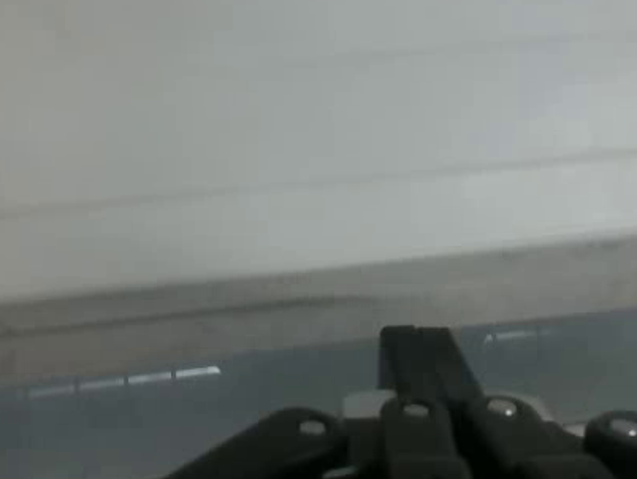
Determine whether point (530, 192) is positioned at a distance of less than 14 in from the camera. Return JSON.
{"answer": true}
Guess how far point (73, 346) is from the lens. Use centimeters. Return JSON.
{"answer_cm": 22.6}
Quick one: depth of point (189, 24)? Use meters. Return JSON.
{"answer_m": 0.237}
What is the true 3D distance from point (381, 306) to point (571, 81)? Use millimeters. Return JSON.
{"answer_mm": 74}
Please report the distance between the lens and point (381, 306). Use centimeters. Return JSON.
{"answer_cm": 23.9}
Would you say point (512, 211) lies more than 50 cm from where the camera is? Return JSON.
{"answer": false}
